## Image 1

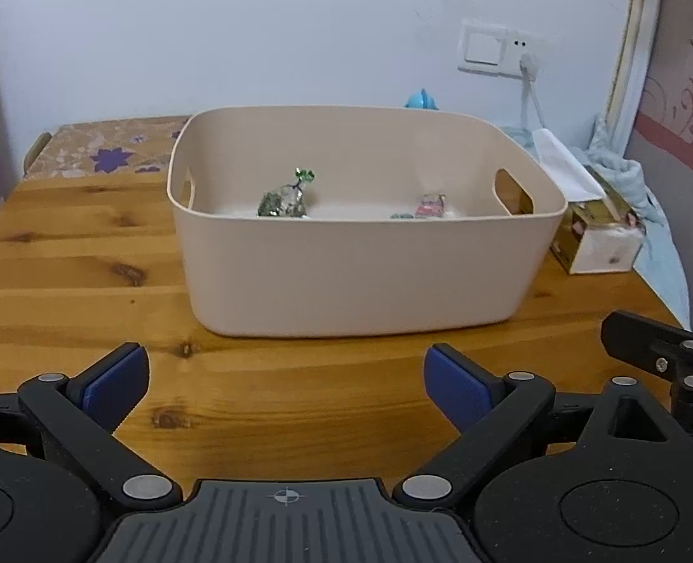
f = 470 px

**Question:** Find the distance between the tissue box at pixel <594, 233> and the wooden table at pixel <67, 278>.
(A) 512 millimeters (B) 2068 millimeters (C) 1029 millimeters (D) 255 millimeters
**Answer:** (A)

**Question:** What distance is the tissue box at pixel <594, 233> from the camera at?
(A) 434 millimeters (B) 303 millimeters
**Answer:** (A)

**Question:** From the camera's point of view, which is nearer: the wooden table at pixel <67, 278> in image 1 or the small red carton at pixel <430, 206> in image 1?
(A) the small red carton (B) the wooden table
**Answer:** (B)

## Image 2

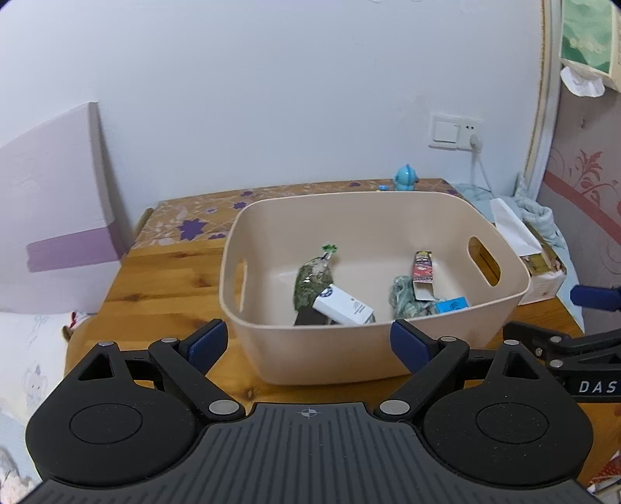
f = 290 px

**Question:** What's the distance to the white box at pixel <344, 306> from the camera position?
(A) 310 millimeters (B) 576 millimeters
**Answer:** (A)

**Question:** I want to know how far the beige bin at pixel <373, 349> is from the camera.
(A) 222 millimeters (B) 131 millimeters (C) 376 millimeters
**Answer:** (A)

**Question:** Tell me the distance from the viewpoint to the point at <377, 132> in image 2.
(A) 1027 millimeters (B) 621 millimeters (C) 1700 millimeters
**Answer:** (B)

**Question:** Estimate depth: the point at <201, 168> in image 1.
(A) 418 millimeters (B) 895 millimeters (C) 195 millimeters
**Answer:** (A)

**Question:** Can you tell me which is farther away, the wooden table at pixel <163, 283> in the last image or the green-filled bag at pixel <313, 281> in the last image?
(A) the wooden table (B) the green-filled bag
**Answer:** (A)

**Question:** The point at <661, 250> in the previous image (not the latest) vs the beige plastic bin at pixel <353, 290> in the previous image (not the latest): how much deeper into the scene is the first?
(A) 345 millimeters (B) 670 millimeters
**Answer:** (A)

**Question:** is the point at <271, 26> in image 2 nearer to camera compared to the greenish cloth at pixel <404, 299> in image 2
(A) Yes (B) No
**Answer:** (B)

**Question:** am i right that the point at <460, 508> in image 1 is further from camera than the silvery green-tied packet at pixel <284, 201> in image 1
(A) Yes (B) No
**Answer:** (B)

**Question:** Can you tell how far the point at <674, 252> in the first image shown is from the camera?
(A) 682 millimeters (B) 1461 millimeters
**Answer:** (A)

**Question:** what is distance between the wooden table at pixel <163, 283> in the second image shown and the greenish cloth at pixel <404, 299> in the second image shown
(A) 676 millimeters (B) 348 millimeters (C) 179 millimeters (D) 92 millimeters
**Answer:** (B)

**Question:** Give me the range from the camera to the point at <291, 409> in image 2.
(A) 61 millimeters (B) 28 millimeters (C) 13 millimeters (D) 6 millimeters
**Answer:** (A)

